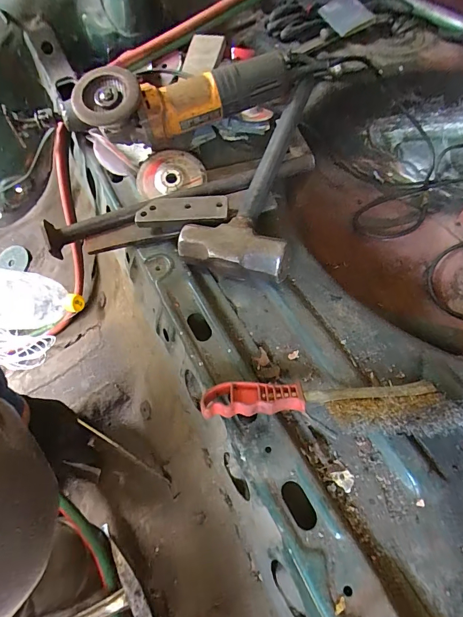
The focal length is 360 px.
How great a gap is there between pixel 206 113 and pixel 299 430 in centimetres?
41.7

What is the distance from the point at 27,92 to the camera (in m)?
0.729

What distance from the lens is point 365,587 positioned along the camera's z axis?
0.265m

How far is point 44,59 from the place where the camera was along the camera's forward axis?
2.171 ft

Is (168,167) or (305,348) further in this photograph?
(168,167)

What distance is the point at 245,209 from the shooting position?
432 millimetres

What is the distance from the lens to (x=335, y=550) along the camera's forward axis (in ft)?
0.923

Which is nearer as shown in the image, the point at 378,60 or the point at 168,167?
the point at 168,167

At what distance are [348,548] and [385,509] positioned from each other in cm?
4.8

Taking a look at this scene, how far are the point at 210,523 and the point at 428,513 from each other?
244 mm

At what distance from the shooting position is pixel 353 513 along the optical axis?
30.3 centimetres

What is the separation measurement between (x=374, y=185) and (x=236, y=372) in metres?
0.528

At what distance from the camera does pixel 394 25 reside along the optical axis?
69.3 cm

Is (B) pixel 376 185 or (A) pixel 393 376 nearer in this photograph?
(A) pixel 393 376

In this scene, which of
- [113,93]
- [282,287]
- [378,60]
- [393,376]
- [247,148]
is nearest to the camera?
[393,376]

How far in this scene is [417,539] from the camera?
0.956 ft

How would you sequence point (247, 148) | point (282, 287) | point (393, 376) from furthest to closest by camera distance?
point (247, 148) → point (282, 287) → point (393, 376)

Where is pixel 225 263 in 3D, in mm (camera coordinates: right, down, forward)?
(-7, -50, 400)

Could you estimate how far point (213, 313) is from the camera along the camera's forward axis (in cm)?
41.6

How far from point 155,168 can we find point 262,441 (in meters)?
0.391

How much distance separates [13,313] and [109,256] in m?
0.276

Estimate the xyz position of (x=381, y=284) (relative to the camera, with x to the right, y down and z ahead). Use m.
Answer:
(0.244, -0.039, 0.582)

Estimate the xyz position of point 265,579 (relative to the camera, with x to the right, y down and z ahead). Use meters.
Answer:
(0.033, 0.261, 0.345)
